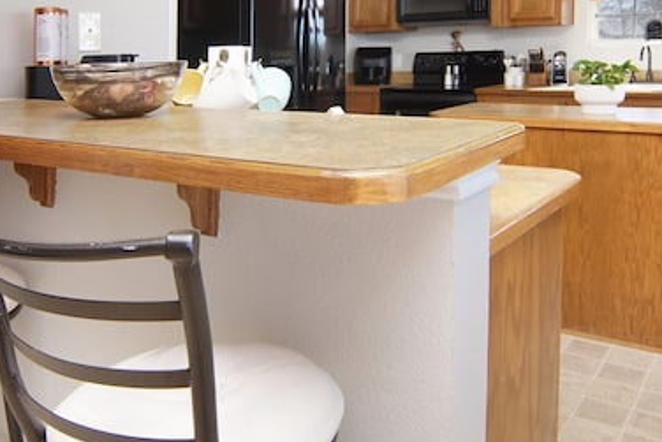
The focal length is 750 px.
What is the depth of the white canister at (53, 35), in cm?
200.0
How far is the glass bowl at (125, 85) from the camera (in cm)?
146.0
